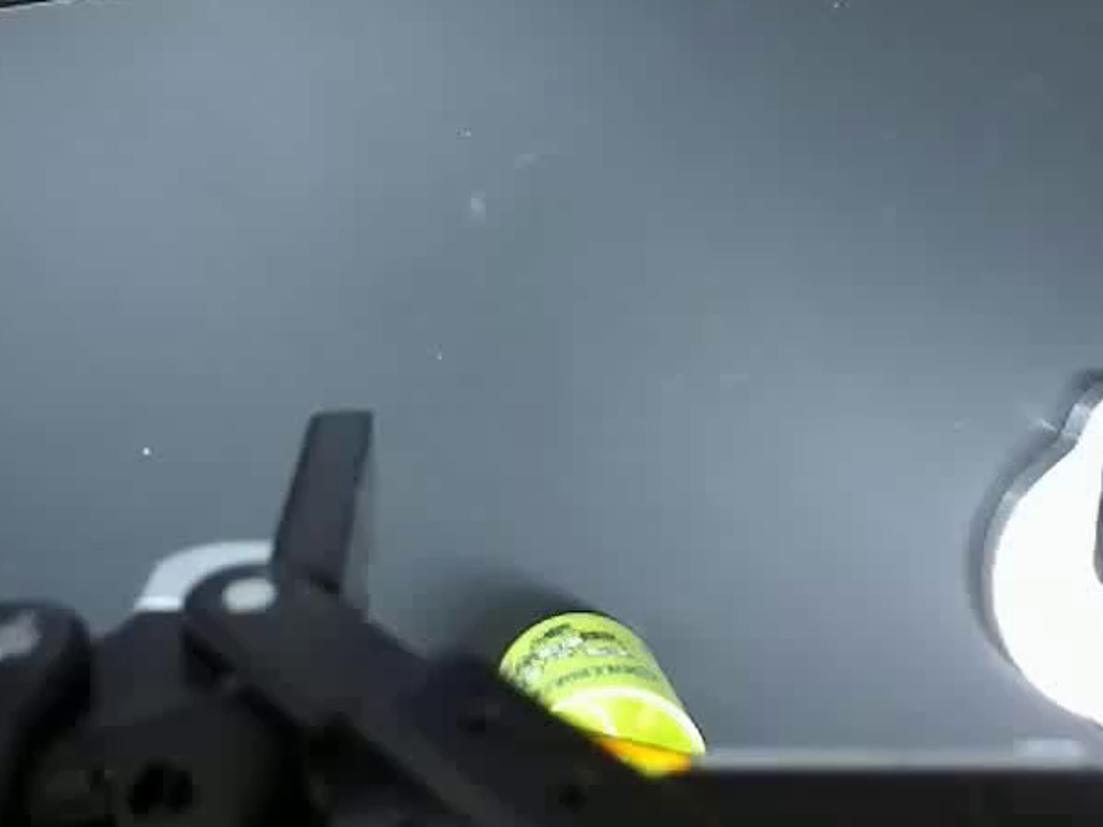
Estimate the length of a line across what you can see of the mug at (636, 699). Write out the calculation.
Real size: about 9.8 cm
Opposite edges: (524, 628), (705, 744)
Size in pixels = sqrt((705 - 524)^2 + (744 - 628)^2) = 215 px
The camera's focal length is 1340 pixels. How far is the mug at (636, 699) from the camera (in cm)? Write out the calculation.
Depth = focal length * real size / size in pixels = 1340 * 9.8 / 215 = 61.1 cm
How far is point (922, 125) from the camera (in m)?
0.636
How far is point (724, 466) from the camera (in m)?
0.654
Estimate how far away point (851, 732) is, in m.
0.678
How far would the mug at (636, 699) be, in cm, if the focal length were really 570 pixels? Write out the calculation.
Depth = focal length * real size / size in pixels = 570 * 9.8 / 215 = 26.0 cm
